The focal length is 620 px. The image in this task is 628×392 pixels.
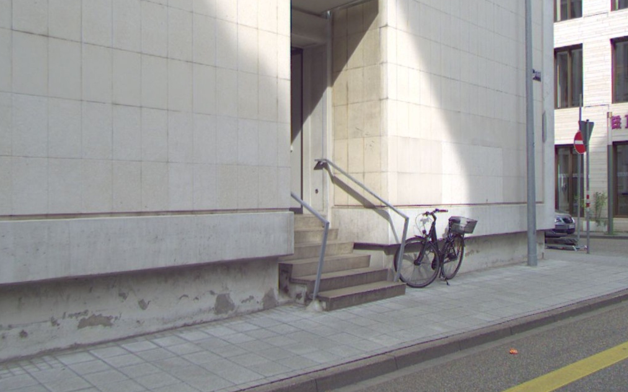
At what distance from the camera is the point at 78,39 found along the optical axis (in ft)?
17.7

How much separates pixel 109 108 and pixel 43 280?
159 cm

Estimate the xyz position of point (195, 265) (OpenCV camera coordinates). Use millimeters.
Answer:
(-1260, 709, 6495)

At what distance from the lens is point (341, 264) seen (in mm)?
8278

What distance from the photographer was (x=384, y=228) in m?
8.89

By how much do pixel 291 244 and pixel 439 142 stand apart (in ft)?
12.0

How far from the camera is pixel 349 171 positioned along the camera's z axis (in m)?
9.30

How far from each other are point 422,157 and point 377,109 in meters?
1.09

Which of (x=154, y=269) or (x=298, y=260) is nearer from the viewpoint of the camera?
(x=154, y=269)

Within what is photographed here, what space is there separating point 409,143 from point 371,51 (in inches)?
55.9

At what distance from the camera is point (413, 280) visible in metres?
8.89

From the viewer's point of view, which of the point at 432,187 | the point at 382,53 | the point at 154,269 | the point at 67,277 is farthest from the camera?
the point at 432,187

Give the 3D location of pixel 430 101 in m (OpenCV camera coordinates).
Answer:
(1.79, -1.41, 9.56)

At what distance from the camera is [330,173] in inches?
375

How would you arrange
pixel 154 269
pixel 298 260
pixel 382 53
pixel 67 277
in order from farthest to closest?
pixel 382 53, pixel 298 260, pixel 154 269, pixel 67 277

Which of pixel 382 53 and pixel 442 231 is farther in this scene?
pixel 442 231

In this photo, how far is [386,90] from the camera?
29.0 ft

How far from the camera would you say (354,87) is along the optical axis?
30.3 feet

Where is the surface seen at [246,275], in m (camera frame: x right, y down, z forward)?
(-0.78, 0.87, 7.01)

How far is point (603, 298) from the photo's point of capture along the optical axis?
340 inches

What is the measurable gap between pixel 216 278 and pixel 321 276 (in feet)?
4.60

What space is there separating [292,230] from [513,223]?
5064 mm

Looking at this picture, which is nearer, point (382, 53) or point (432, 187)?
point (382, 53)
